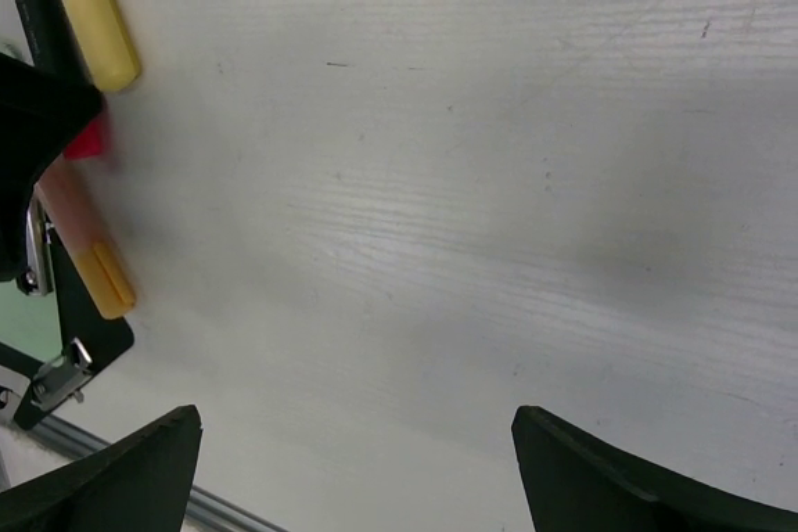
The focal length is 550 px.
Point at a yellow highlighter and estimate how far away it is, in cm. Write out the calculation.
Position in the image: (107, 47)
Endpoints: (81, 49), (126, 31)
Span in pixels = sqrt((126 - 81)^2 + (49 - 31)^2) = 48 px
Actual span ≈ 2.3 cm
Depth = focal length * actual span / span in pixels = 550 * 2.3 / 48 = 26.4 cm
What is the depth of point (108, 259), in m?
0.33
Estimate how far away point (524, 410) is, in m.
0.14
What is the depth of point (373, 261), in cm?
24.3
